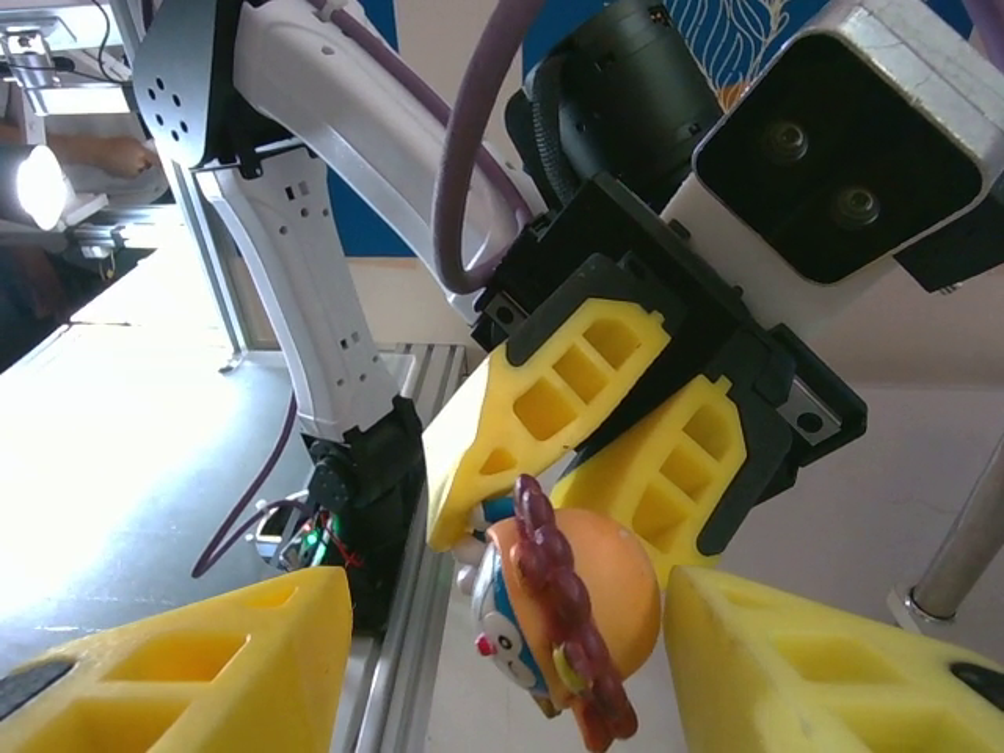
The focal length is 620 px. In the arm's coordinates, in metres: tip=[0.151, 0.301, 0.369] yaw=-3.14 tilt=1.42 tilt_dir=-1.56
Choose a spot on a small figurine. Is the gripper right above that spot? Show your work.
Small figurine: pixel (562, 587)
Where the gripper would land: (507, 596)
Offset right in the picture ~ 0.007 m
Offset up in the picture ~ -0.009 m
Picture right, in the arm's axes = (cos(yaw), sin(yaw)) = (cos(-3.14), sin(-3.14)) = (-1.000, -0.002)
Picture up, in the arm's axes = (-sin(yaw), cos(yaw)) = (0.002, -1.000)
Move = offset right * picture right + offset up * picture up = 0.007 * (-1.000, -0.002) + (-0.009) * (0.002, -1.000) = (-0.007, 0.009) m
New position = tip + move = (0.151, 0.301) + (-0.007, 0.009) = (0.144, 0.310) m
Length of the move = sqrt((-0.007)**2 + 0.009**2) = 0.011 m
Lined up (within 0.02 m)? 0.011 < 0.02, so yes
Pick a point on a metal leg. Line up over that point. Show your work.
Metal leg: pixel (974, 542)
Where the gripper would land: (507, 596)
Offset right in the picture ~ 0.279 m
Offset up in the picture ~ 0.188 m
Picture right, in the arm's axes = (cos(yaw), sin(yaw)) = (cos(-3.14), sin(-3.14)) = (-1.000, -0.002)
Picture up, in the arm's axes = (-sin(yaw), cos(yaw)) = (0.002, -1.000)
Move = offset right * picture right + offset up * picture up = 0.279 * (-1.000, -0.002) + 0.188 * (0.002, -1.000) = (-0.279, -0.189) m
New position = tip + move = (0.151, 0.301) + (-0.279, -0.189) = (-0.128, 0.112) m
Length of the move = sqrt((-0.279)**2 + (-0.189)**2) = 0.337 m
Lined up already (within 0.02 m)? 0.337 >= 0.02, so no
